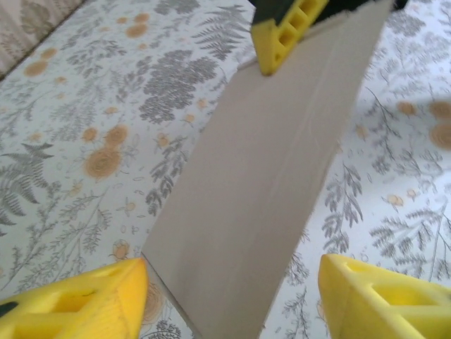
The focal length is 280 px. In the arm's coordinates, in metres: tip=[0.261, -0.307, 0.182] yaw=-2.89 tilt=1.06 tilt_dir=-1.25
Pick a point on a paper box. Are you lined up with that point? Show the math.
Paper box: pixel (226, 233)
Spot straight below the gripper: (243, 291)
Gap right in the image ≈ -0.009 m
Gap up in the image ≈ 0.033 m
Image right, in the arm's axes = (cos(yaw), sin(yaw)) = (cos(-2.89), sin(-2.89)) = (-0.969, -0.249)
Image up, in the arm's axes = (-sin(yaw), cos(yaw)) = (0.249, -0.969)
Move = gap right × image right + gap up × image up = -0.009 × (-0.969, -0.249) + 0.033 × (0.249, -0.969) = (0.017, -0.030) m
Target = tip + move = (0.261, -0.307) + (0.017, -0.030) = (0.278, -0.337) m
Distance to move = √(0.017² + (-0.030)²) = 0.034 m
Lined up (within 0.02 m)? 0.034 ≥ 0.02, so no
